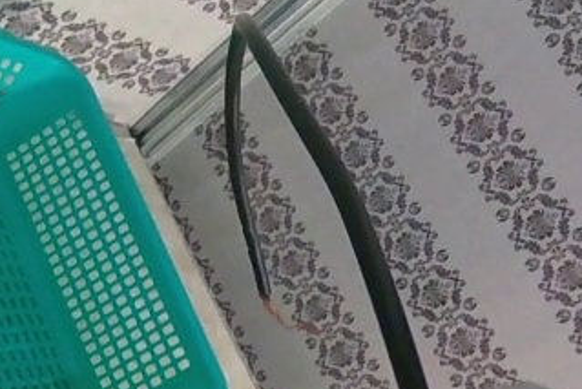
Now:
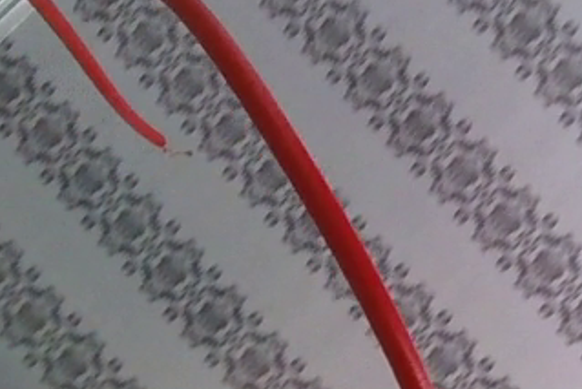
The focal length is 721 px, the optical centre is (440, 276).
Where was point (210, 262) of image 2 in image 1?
[441, 245]
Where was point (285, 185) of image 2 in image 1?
[520, 186]
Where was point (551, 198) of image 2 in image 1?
out of view
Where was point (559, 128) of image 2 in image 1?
out of view
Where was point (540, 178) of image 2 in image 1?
out of view
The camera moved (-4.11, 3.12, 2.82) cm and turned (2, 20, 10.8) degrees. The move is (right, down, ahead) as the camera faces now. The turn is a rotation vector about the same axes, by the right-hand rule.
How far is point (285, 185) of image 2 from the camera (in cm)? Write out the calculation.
Same point in image 1: (520, 186)
Lens distortion: small
With the camera's turn undone = (520, 186) rotated by (-2, -20, -10.8) degrees = (250, 220)
Parallax in x = 250 - 285 = -35 px
Pixels from centre = 250 - 440 = -190 px
Depth = (focal length * move right - pixels from centre * move ahead) / parallax = (721 * (-4.11) - (-190) * 2.82) / (-35) = (-2963.31 - (-535.8)) / (-35) = -2427.51 / (-35) = 69.4 cm
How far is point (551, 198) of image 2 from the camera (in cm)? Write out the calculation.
Same point in image 1: out of view, so can't triangulate
Depth by eye: about 67.2 cm
